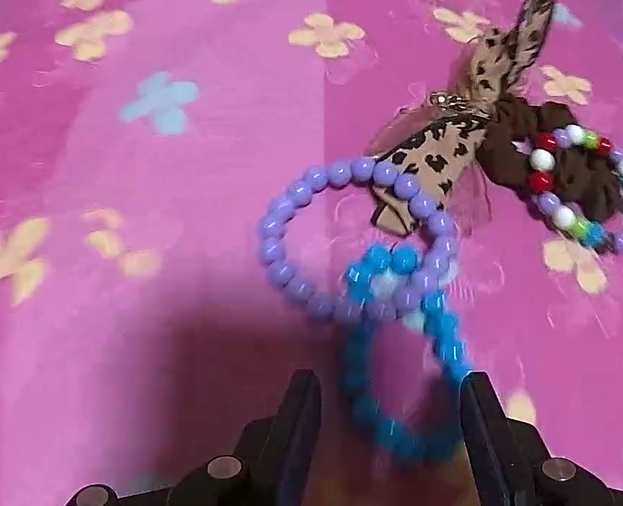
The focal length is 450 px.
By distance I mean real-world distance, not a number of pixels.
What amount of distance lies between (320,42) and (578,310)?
0.593 feet

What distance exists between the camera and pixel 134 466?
119mm

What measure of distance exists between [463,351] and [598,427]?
0.212 feet

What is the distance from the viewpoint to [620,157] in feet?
0.577

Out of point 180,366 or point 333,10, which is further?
point 333,10

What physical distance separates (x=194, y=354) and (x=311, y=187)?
74 millimetres

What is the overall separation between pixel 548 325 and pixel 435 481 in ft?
0.249

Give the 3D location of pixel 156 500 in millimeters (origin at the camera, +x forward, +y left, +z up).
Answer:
(72, 31, -45)

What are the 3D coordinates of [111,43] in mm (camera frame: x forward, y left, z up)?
(207, 111, 112)

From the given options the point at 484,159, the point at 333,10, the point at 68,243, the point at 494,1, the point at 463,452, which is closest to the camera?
the point at 463,452

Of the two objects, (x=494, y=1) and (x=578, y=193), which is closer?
(x=578, y=193)

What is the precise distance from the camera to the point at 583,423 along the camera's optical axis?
0.447 ft

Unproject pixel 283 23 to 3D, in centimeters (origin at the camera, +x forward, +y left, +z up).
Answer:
(22.4, 1.9, 12.5)

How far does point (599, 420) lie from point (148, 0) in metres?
0.315

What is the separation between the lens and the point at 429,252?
154 millimetres

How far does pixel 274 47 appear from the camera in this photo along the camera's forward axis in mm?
213

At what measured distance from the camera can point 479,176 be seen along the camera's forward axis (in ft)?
0.611

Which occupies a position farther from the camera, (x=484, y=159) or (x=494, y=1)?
(x=494, y=1)

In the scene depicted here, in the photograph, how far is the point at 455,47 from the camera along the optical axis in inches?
9.21

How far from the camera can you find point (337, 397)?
136mm

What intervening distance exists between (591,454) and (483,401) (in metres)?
0.079

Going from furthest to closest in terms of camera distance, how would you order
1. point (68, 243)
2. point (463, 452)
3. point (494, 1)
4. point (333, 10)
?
point (494, 1)
point (333, 10)
point (68, 243)
point (463, 452)

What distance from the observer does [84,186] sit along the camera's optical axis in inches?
6.46
